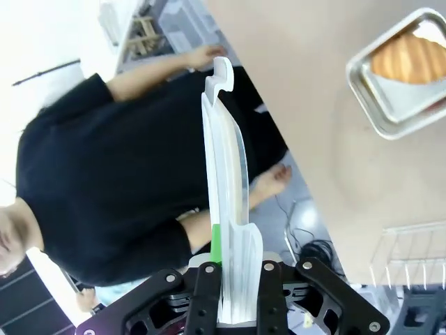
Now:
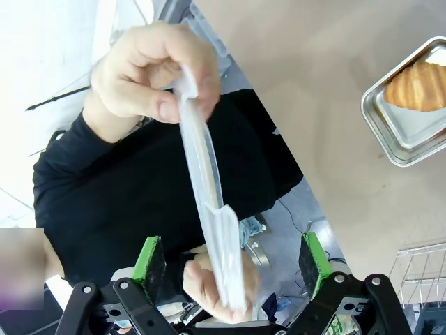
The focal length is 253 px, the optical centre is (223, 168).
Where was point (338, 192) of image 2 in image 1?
[322, 165]
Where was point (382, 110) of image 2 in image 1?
[369, 82]
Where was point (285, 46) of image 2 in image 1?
[272, 17]
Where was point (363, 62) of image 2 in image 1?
[350, 34]
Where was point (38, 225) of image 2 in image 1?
[19, 197]
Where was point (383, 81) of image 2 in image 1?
[370, 51]
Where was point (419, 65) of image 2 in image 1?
[407, 38]
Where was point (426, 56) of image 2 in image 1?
[413, 28]
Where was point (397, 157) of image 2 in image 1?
[383, 129]
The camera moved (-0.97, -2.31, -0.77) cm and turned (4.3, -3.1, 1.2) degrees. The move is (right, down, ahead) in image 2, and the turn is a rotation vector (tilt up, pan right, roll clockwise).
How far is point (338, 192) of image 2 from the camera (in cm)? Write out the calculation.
In image 1: (322, 165)
Lens distortion: too large to triangulate
Estimated depth ≈ 48.8 cm
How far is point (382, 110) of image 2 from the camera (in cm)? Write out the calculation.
In image 1: (369, 82)
Lens distortion: too large to triangulate
Estimated depth ≈ 35.0 cm
